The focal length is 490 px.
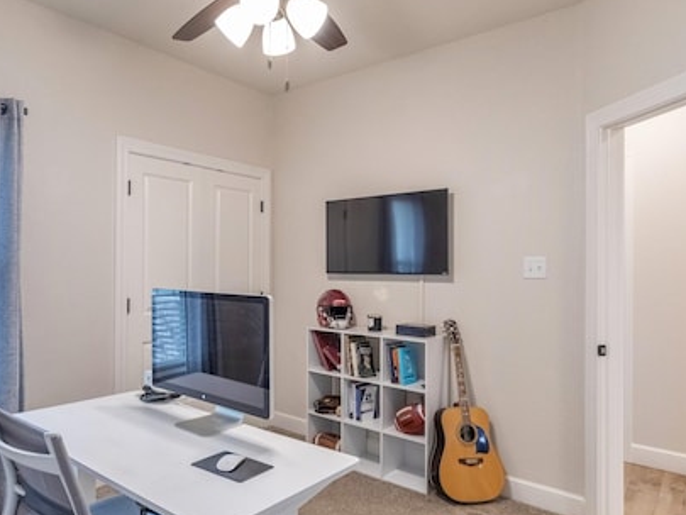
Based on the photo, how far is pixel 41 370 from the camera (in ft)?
7.78

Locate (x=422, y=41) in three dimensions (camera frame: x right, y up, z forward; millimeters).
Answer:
(452, 1291, 3056)

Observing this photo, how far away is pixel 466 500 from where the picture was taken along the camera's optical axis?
8.98ft

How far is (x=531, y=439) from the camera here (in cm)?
284

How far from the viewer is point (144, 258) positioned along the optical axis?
2.94m

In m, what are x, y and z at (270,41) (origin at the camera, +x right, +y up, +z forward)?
(-0.31, 0.90, 2.03)

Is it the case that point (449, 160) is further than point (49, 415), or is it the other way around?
point (449, 160)

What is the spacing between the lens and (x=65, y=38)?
2493mm

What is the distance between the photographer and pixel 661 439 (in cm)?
348

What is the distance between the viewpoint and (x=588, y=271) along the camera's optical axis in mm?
2591

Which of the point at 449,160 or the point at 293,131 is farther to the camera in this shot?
the point at 293,131

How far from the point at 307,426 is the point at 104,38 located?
9.15 ft

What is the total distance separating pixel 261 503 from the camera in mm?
1204

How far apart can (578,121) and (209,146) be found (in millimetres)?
2227

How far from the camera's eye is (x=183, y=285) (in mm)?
3174

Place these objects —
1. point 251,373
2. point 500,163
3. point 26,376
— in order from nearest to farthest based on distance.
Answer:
point 251,373 → point 26,376 → point 500,163

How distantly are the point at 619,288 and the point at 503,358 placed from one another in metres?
0.68

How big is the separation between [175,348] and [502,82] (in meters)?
2.30

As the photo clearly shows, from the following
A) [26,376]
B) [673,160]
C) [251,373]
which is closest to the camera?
[251,373]

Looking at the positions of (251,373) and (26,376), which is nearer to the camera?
(251,373)

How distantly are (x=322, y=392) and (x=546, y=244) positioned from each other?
5.58ft

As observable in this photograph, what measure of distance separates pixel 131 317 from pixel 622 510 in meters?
2.78

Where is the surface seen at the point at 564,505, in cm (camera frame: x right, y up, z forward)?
(112, -128, 271)
